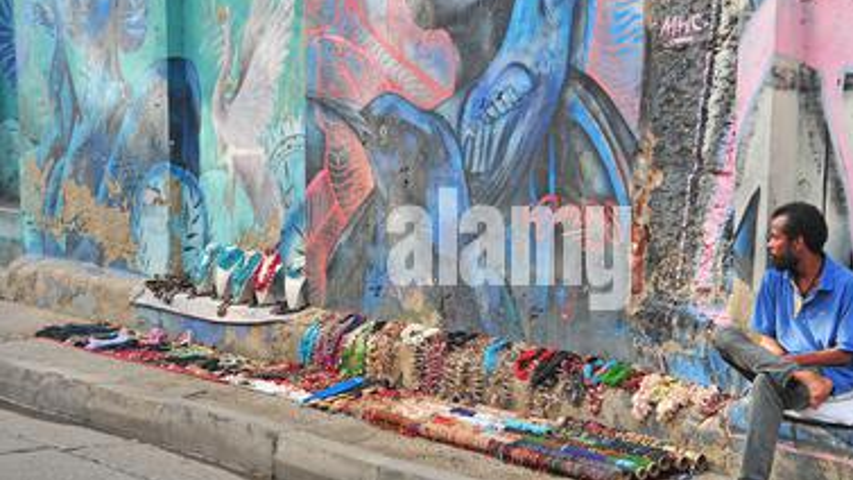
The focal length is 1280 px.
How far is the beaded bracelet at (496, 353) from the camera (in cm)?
688.1
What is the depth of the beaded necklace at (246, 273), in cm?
862.5
